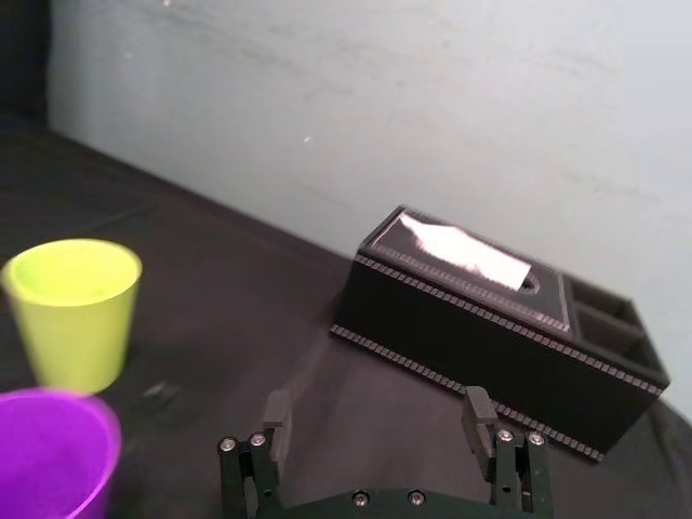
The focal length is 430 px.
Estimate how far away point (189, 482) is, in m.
0.239
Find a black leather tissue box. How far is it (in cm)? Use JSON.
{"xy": [465, 310], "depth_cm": 32.1}
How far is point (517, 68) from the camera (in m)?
0.595
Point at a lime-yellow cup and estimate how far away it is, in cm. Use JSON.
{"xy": [70, 289], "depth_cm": 27.0}
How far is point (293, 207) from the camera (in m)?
0.814
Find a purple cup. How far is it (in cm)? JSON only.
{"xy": [58, 437], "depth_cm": 18.0}
